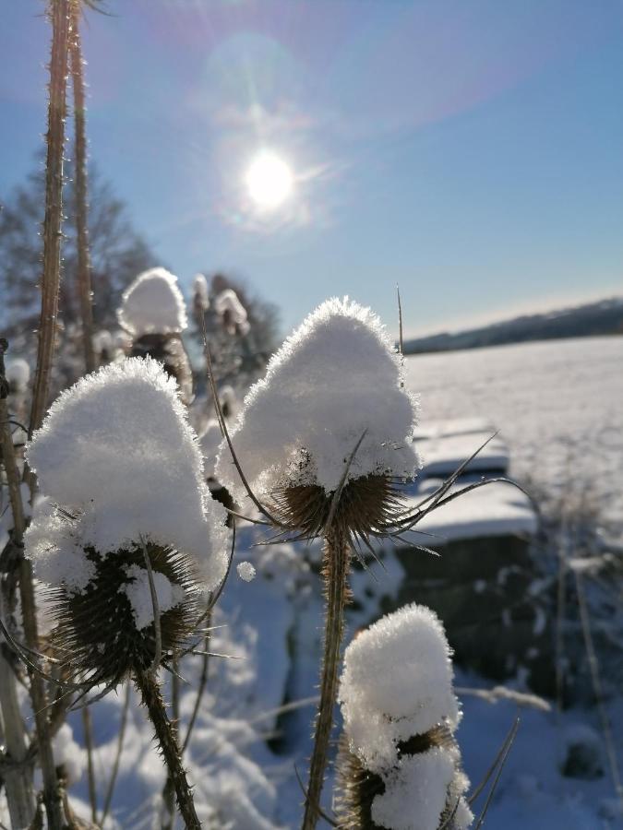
What's nearer the camera in this picture, the dry plant stem at (45, 368) or the dried seed pod at (125, 612)? -> The dried seed pod.
What's nearer the camera in this picture, the surface at (408, 651) or the surface at (126, 503)? -> The surface at (126, 503).
please estimate depth for the surface at (174, 434) -> ~19.5 cm.
If I'm looking through this camera, how far away is the surface at (155, 437)? -> ~19.3 cm.
Based on this photo, what's the distance between the surface at (155, 437) and the dry plant stem at (45, 368)? -> ~8.6 cm.
Let me check the distance from the surface at (126, 503) to the dried seed pod at (125, 612). -> ~3.3 cm.
What is the direct line distance between the surface at (408, 651) and the surface at (174, 434)? -> ~11.3 cm.
